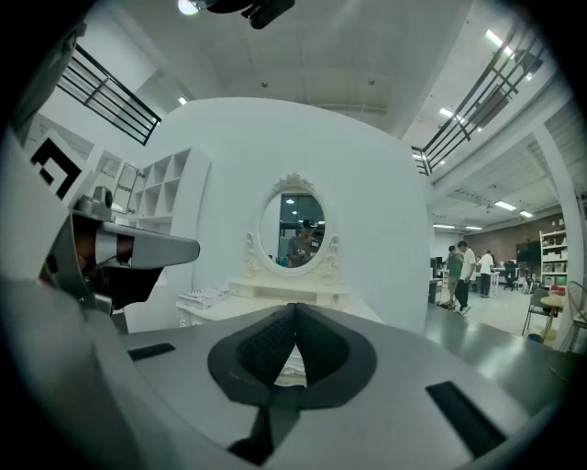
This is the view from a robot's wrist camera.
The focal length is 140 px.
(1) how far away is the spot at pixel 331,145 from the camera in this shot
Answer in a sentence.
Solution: Seen from the camera, the spot at pixel 331,145 lies at a depth of 39.0 inches.
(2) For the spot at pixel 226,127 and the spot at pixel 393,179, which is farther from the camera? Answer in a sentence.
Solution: Of the pair the spot at pixel 226,127 and the spot at pixel 393,179, the one farther out is the spot at pixel 226,127.
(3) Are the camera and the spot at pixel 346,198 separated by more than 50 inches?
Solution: No
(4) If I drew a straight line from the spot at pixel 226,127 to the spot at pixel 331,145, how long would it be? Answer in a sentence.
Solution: The distance of the spot at pixel 226,127 from the spot at pixel 331,145 is about 44.7 inches.
